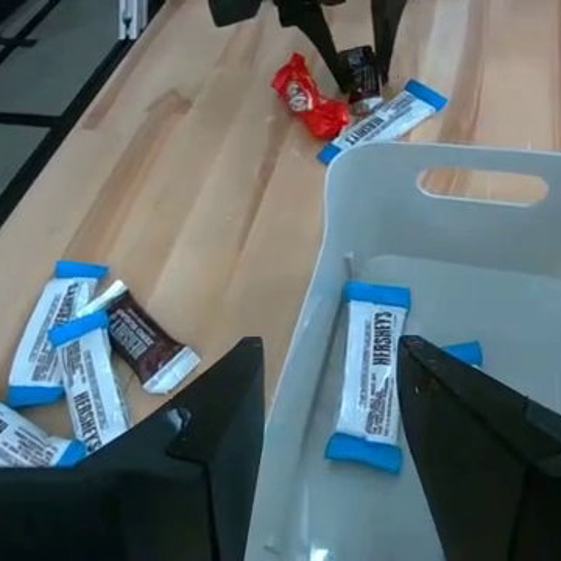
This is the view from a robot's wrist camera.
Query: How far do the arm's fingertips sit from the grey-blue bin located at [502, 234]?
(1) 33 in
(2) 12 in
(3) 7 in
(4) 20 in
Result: 3
